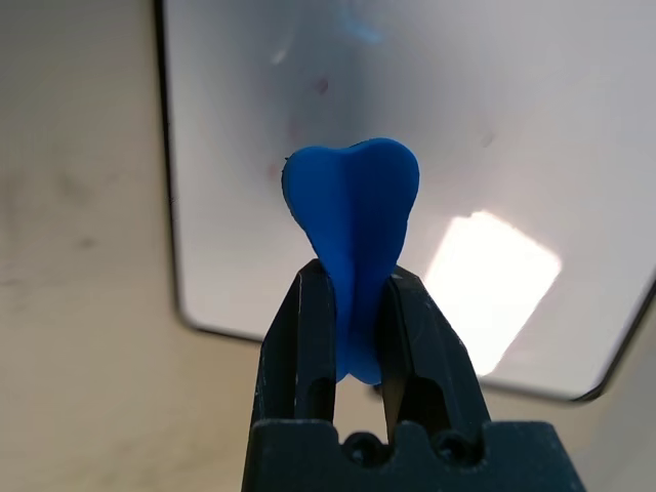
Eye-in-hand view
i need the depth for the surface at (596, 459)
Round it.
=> approximately 8 in
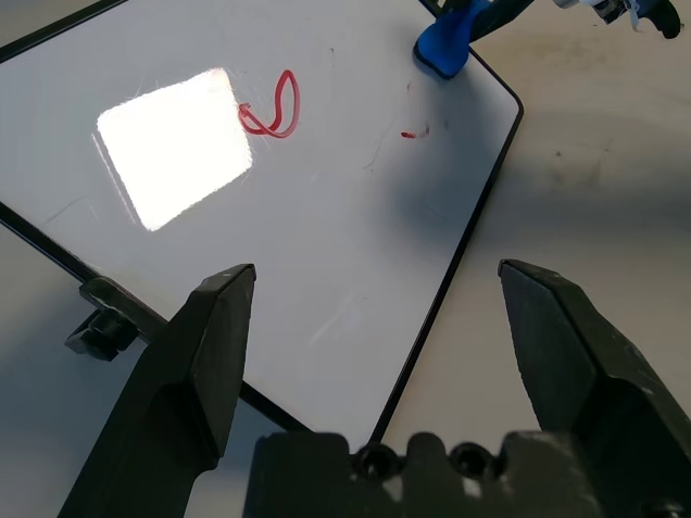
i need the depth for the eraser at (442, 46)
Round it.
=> approximately 12 in
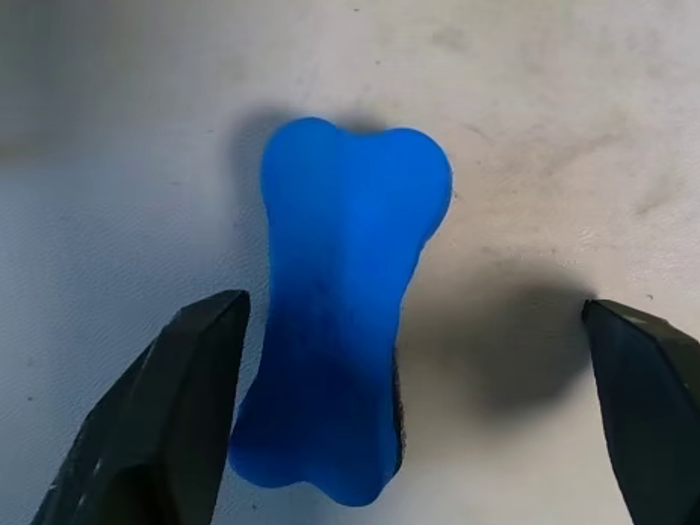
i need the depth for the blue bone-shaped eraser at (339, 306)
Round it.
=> approximately 4 in
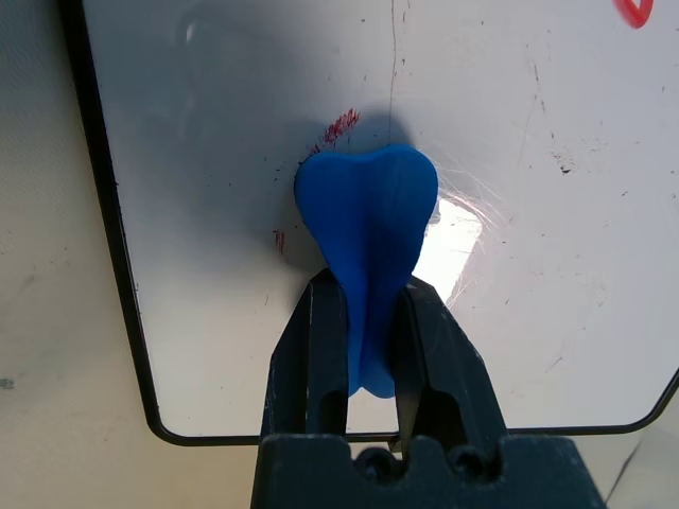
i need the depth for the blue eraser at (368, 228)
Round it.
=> approximately 4 in
